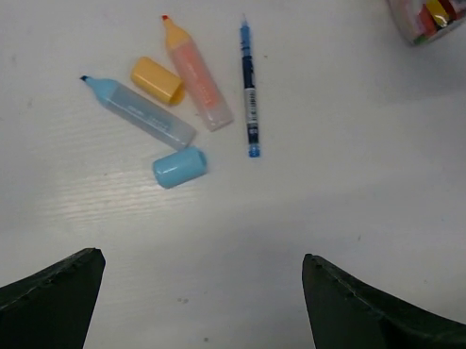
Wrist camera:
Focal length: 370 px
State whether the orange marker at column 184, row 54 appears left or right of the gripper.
Left
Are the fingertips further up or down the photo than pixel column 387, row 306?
Up
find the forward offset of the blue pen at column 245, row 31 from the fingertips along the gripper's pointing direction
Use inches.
9.4 in
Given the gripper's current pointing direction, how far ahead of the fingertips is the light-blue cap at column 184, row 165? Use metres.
0.142 m
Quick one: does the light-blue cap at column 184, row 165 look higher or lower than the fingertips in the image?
Higher
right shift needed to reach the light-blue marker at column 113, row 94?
No
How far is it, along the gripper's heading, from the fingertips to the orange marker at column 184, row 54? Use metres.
0.215 m
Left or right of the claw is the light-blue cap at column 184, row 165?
Left
